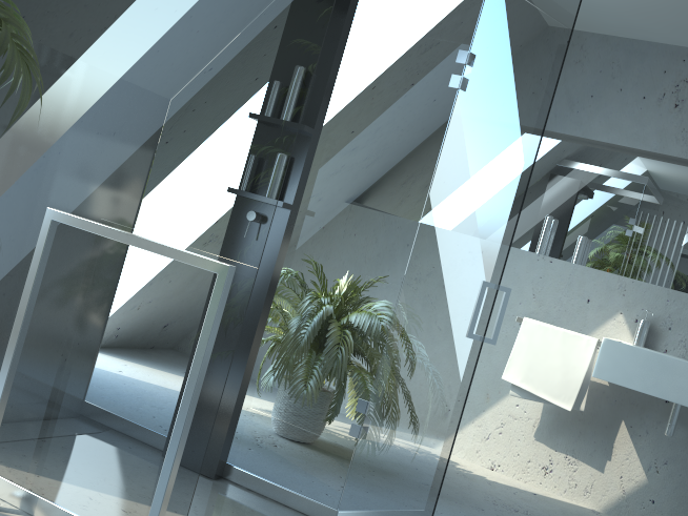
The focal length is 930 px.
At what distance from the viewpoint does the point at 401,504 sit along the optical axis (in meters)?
2.64

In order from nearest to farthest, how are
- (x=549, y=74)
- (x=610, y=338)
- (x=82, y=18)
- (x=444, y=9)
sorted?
1. (x=549, y=74)
2. (x=82, y=18)
3. (x=444, y=9)
4. (x=610, y=338)

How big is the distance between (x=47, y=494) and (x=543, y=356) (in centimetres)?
296

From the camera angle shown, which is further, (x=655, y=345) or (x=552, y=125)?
(x=552, y=125)

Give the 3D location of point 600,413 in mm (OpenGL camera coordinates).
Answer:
(1360, -826, -4970)

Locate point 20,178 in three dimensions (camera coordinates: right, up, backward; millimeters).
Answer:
(-981, 243, -2825)

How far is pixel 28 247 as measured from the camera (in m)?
2.78

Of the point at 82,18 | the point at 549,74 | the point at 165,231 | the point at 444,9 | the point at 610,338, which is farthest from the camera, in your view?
the point at 610,338

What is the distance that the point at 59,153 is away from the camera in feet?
9.08

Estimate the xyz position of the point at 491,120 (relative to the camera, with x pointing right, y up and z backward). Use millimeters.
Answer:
(447, 417, -2815)

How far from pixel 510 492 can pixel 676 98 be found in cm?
226

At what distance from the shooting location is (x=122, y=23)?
2.72m

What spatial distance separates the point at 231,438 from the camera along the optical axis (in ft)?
11.7

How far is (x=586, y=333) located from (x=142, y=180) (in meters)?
3.12

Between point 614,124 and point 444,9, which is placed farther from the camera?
point 614,124

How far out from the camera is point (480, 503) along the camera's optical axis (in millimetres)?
4336

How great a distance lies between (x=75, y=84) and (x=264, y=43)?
0.65 metres

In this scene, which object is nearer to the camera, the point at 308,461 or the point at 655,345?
the point at 308,461

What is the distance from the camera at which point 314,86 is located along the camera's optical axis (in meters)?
3.51

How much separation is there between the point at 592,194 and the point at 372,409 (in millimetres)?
2506

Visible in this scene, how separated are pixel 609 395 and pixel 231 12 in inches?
129

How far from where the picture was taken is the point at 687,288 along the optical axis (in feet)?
16.3

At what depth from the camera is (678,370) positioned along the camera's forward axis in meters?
4.45
